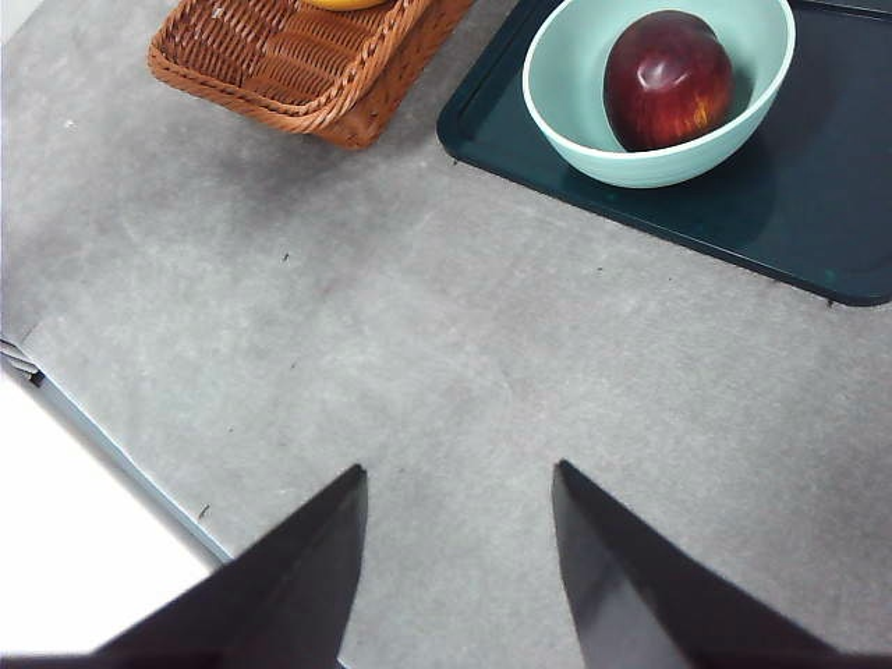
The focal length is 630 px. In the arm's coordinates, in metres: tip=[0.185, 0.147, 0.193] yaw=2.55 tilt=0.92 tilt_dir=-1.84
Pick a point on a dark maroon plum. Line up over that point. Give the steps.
Dark maroon plum: pixel (668, 78)
Where the gripper would land: (609, 583)
Offset right in the image ≈ 0.058 m
Offset up in the image ≈ 0.205 m
Image right, in the arm's axes = (cos(yaw), sin(yaw)) = (cos(2.55), sin(2.55)) = (-0.830, 0.558)
Image up, in the arm's axes = (-sin(yaw), cos(yaw)) = (-0.558, -0.830)
Move = offset right × image right + offset up × image up = 0.058 × (-0.830, 0.558) + 0.205 × (-0.558, -0.830) = (-0.163, -0.138) m
Target = tip + move = (0.185, 0.147) + (-0.163, -0.138) = (0.022, 0.009) m
Distance to move = √((-0.163)² + (-0.138)²) = 0.214 m
Already lined up (within 0.02 m)? 0.214 ≥ 0.02, so no
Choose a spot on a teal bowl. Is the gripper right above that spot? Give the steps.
Teal bowl: pixel (655, 159)
Where the gripper would land: (609, 583)
Offset right in the image ≈ 0.047 m
Offset up in the image ≈ 0.163 m
Image right, in the arm's axes = (cos(yaw), sin(yaw)) = (cos(2.55), sin(2.55)) = (-0.830, 0.558)
Image up, in the arm's axes = (-sin(yaw), cos(yaw)) = (-0.558, -0.830)
Move = offset right × image right + offset up × image up = 0.047 × (-0.830, 0.558) + 0.163 × (-0.558, -0.830) = (-0.130, -0.109) m
Target = tip + move = (0.185, 0.147) + (-0.130, -0.109) = (0.055, 0.038) m
Distance to move = √((-0.130)² + (-0.109)²) = 0.170 m
Lined up (within 0.02 m)? 0.170 ≥ 0.02, so no
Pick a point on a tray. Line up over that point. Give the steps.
Tray: pixel (823, 209)
Where the gripper would land: (609, 583)
Offset right in the image ≈ 0.116 m
Offset up in the image ≈ 0.160 m
Image right, in the arm's axes = (cos(yaw), sin(yaw)) = (cos(2.55), sin(2.55)) = (-0.830, 0.558)
Image up, in the arm's axes = (-sin(yaw), cos(yaw)) = (-0.558, -0.830)
Move = offset right × image right + offset up × image up = 0.116 × (-0.830, 0.558) + 0.160 × (-0.558, -0.830) = (-0.186, -0.068) m
Target = tip + move = (0.185, 0.147) + (-0.186, -0.068) = (-0.001, 0.079) m
Distance to move = √((-0.186)² + (-0.068)²) = 0.198 m
Already lined up (within 0.02 m)? 0.198 ≥ 0.02, so no
